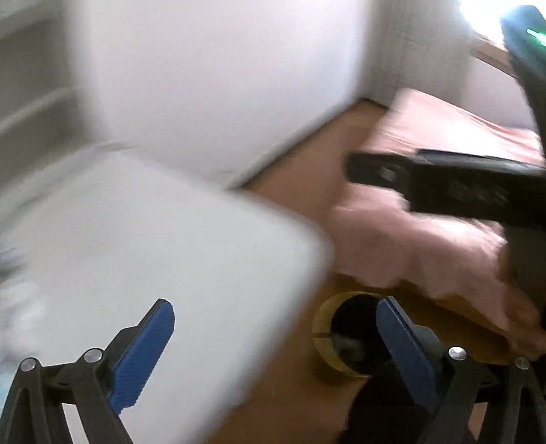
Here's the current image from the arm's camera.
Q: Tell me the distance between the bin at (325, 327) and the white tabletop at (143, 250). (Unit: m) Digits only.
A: 0.50
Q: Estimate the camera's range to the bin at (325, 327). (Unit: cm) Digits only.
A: 60
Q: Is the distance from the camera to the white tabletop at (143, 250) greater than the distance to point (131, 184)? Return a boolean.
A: false
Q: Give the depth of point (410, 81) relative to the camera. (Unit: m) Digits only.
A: 2.23
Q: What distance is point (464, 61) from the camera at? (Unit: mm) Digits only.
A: 1699
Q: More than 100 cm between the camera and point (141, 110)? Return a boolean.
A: false
